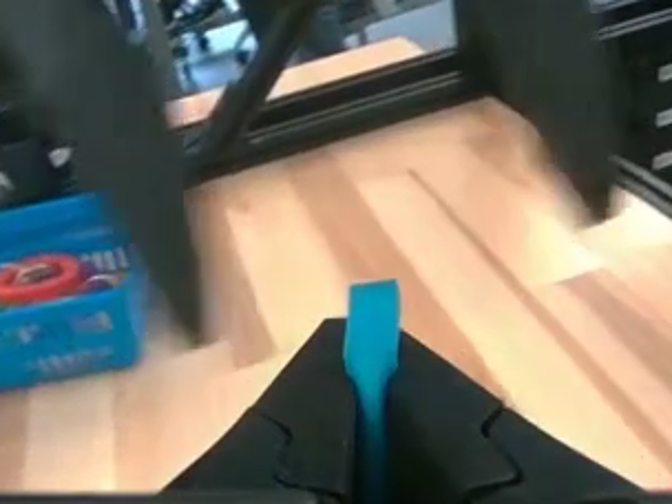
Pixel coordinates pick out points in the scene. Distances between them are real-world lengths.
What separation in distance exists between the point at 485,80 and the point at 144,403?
37.2 cm

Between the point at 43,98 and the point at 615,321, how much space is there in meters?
0.31

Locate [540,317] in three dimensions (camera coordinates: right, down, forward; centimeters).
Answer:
(10.1, 3.2, 36.3)

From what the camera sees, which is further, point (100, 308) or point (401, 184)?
point (401, 184)

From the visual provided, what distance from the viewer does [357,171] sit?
519 mm

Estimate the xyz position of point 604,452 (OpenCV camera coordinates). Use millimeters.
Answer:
(106, 79, 294)

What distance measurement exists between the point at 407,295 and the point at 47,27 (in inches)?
12.33

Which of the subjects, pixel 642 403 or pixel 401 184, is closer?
pixel 642 403

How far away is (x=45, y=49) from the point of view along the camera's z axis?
9.6 centimetres

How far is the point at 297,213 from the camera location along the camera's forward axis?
48.3 cm

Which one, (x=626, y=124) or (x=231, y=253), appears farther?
(x=626, y=124)

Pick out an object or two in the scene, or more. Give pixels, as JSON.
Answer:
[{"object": "blue rubber band", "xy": [370, 370]}]

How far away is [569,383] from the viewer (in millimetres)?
325

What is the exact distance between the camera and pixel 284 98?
0.59 meters

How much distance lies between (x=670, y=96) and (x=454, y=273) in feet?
1.12

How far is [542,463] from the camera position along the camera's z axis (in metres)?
0.07

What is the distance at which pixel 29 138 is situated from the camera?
1.622ft

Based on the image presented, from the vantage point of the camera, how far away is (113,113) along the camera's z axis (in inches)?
3.67
